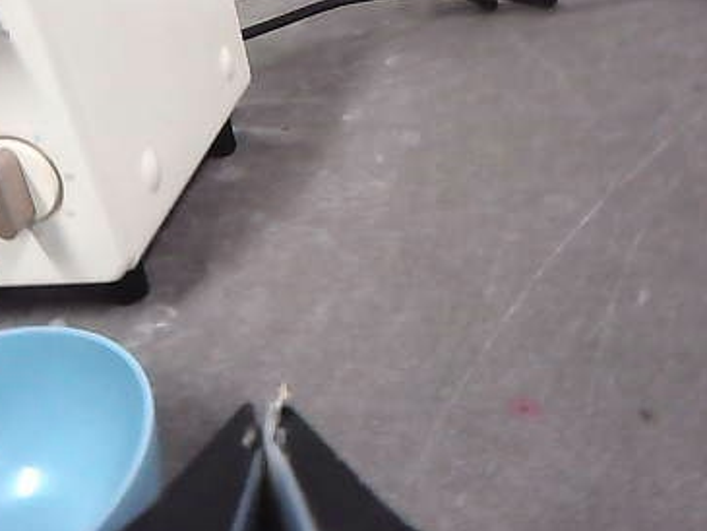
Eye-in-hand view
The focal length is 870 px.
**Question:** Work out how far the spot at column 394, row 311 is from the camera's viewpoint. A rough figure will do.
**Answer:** 14 inches

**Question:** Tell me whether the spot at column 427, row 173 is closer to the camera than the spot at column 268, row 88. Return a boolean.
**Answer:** true

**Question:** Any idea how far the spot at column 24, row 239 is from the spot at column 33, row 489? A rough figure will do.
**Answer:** 4 inches

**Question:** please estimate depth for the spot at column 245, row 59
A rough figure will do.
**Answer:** 20 inches

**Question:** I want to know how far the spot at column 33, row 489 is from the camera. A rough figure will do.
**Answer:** 12 inches

